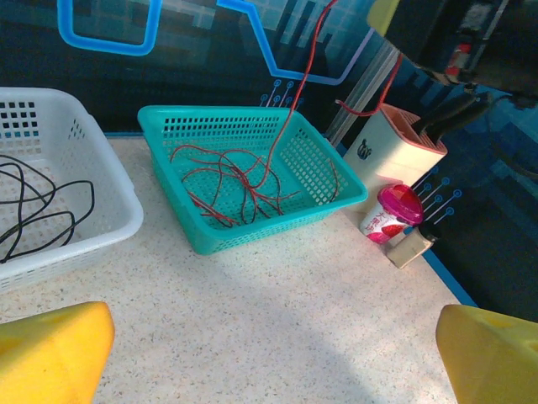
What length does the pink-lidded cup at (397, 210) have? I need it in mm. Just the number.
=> 128
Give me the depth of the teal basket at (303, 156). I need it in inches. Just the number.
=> 27.1
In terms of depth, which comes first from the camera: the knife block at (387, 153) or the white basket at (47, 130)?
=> white basket
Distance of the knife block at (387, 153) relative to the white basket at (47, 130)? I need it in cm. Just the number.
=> 56.1
